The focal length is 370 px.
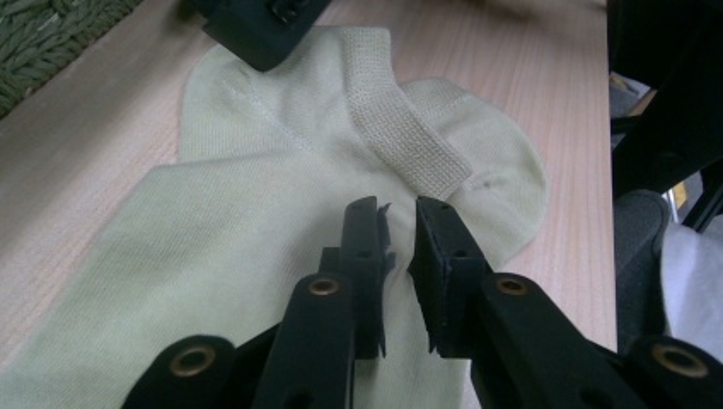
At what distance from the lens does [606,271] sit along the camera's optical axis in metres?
0.14

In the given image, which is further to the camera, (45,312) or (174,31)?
(174,31)

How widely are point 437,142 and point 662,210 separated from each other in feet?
0.59

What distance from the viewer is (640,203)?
218 mm

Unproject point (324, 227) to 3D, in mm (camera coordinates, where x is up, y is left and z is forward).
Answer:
(-7, 12, 115)

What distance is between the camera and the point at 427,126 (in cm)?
12.5

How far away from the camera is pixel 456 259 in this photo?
0.07m

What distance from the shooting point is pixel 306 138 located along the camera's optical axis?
0.419ft

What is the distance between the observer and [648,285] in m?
0.20

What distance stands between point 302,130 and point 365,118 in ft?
0.07

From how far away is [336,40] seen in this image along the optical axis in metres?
0.14

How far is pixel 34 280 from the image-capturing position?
8.9cm

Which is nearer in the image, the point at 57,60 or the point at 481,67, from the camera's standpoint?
the point at 57,60

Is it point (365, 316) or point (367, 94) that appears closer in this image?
point (365, 316)

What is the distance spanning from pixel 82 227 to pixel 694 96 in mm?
377

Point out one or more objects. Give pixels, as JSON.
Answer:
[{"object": "ribbed cuff band", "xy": [401, 128]}]

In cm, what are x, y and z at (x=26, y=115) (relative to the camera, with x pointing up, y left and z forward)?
(2.6, 9.7, 10.6)
